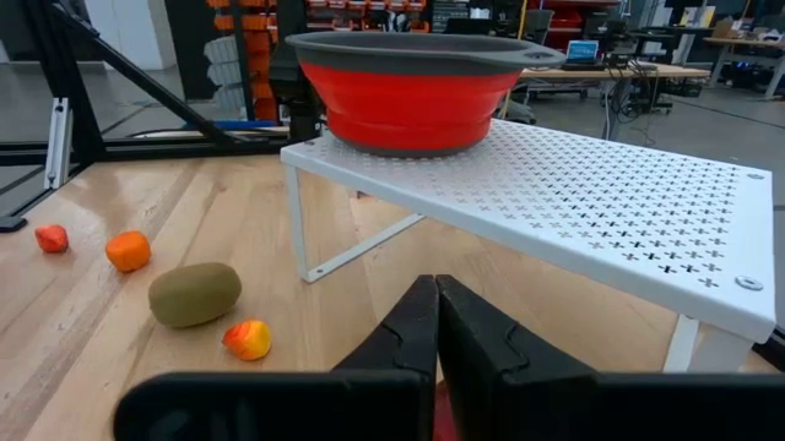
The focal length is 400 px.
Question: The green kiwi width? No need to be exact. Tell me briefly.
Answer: Looks like 5 cm.

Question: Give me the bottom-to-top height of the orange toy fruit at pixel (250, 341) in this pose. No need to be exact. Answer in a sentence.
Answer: I'd say 3 cm.

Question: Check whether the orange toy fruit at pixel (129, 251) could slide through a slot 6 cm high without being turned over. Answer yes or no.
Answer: Yes.

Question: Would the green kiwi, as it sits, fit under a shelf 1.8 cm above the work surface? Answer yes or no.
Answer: No.

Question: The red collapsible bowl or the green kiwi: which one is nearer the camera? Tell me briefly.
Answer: the red collapsible bowl

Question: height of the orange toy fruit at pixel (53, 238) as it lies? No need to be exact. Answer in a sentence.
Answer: Its top is 2 cm up.

